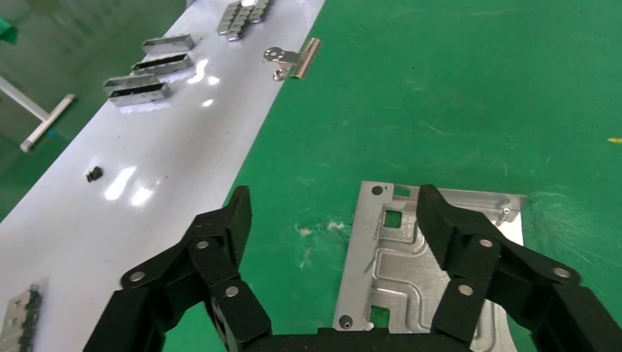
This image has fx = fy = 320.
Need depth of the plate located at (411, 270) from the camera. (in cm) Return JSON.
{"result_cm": 21.5}

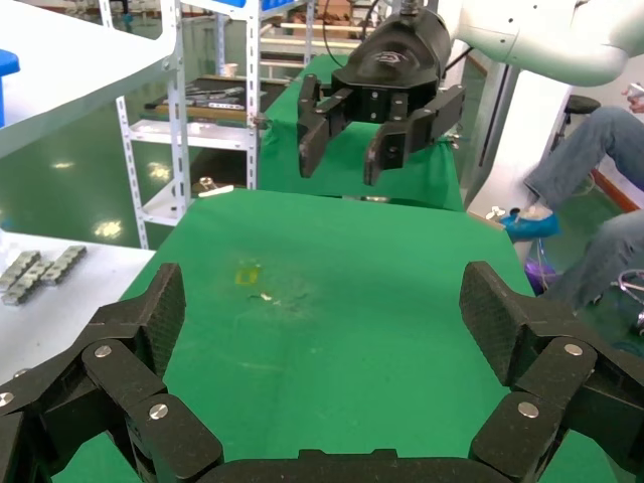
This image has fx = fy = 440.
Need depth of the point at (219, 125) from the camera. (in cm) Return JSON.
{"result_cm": 172.6}

